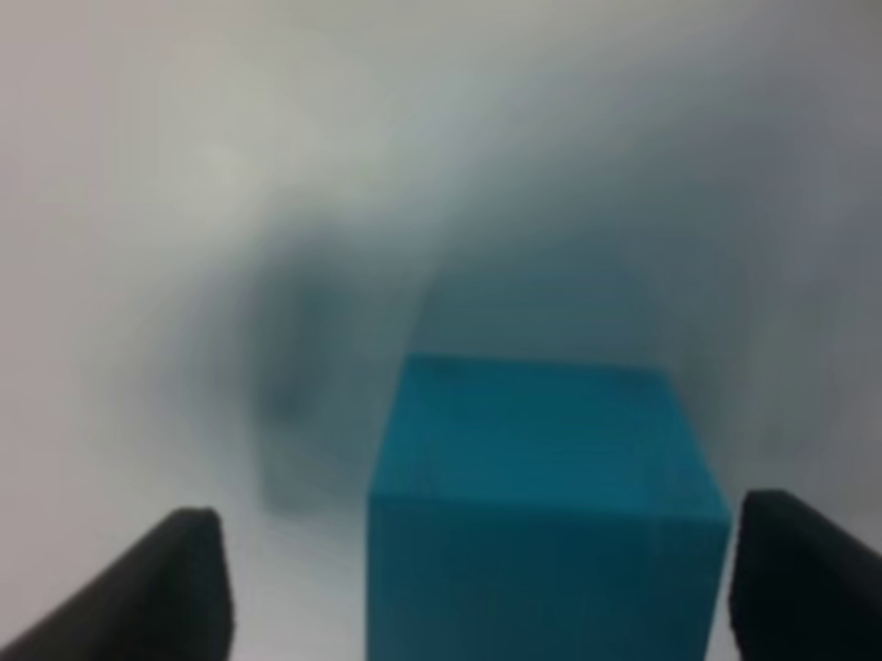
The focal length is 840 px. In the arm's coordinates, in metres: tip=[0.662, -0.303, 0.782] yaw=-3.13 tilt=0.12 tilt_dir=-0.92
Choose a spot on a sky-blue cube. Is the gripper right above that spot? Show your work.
Sky-blue cube: at (545, 503)
Going straight down, the gripper lands at: (461, 540)
Gap right in the picture ≈ 0.009 m
Gap up in the picture ≈ 0.017 m
Picture right, in the arm's axes = (cos(yaw), sin(yaw)) = (cos(-3.13), sin(-3.13)) = (-1.000, -0.012)
Picture up, in the arm's axes = (-sin(yaw), cos(yaw)) = (0.012, -1.000)
Move = gap right × picture right + gap up × picture up = 0.009 × (-1.000, -0.012) + 0.017 × (0.012, -1.000) = (-0.009, -0.017) m
Goal = tip + move = (0.662, -0.303) + (-0.009, -0.017) = (0.653, -0.320) m
Distance to move = √((-0.009)² + (-0.017)²) = 0.019 m
Lined up (within 0.02 m)? 0.019 < 0.02, so yes
